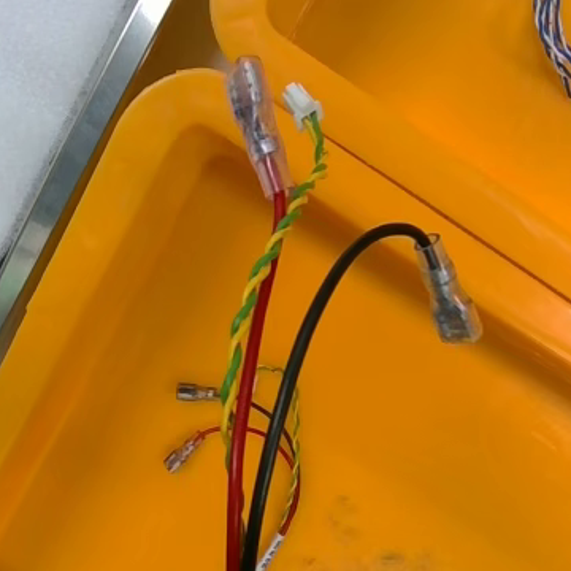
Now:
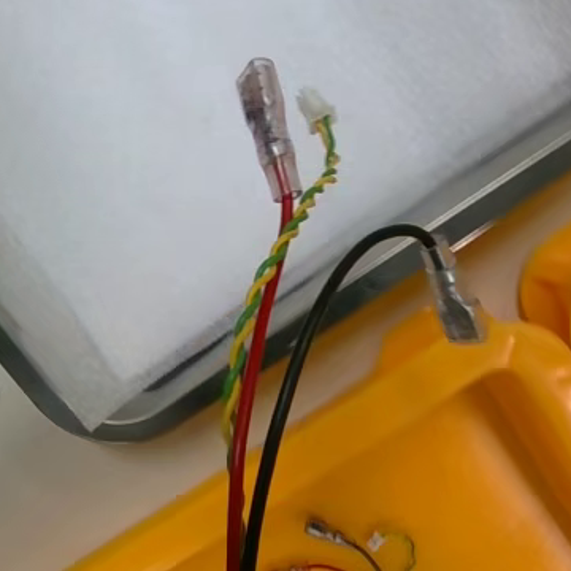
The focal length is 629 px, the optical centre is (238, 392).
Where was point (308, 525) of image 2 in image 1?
[178, 392]
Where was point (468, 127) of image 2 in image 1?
out of view
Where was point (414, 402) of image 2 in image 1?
[126, 193]
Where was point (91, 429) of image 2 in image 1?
out of view
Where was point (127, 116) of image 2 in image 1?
out of view
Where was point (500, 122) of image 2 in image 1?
out of view
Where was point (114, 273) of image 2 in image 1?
out of view
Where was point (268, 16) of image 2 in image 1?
out of view
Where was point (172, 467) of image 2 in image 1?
hidden
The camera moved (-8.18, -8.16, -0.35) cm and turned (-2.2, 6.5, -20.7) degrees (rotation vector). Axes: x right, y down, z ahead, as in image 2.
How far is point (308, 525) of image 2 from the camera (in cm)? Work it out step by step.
Match in image 1: (178, 392)
Lens distortion: small
With the camera's turn undone = (178, 392) rotated by (2.2, -6.5, 20.7) degrees = (115, 334)
Parallax in x = 115 - 308 = -193 px
Pixels from centre = 115 - 238 = -123 px
Depth = (focal length · move right - pixels from centre · move ahead) / parallax = (629 · (-8.18) - (-123) · (-0.35)) / (-193) = (-5145.22 - 43.05) / (-193) = -5188.27 / (-193) = 26.9 cm
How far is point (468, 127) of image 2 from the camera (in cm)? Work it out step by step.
Match in image 1: out of view, so can't triangulate
Depth by eye ≈ 21.3 cm
